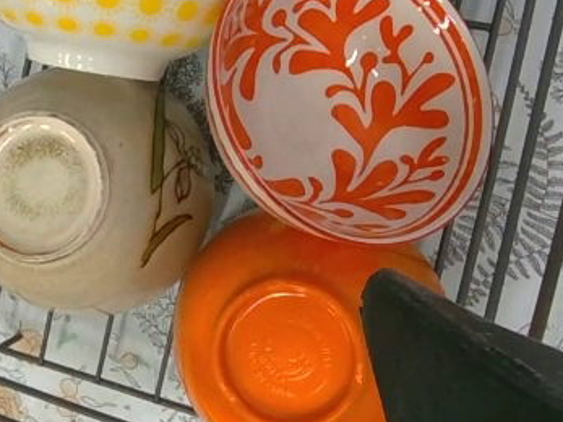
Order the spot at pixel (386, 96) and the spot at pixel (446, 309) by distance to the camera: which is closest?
the spot at pixel (446, 309)

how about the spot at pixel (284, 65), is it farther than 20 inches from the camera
no

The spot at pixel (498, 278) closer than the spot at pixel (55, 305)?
no

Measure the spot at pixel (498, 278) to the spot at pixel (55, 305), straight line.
7.5 inches

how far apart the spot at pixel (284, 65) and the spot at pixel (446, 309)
7.4 inches

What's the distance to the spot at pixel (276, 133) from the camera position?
11.5 inches

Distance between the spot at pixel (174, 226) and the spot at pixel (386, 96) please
4.1 inches

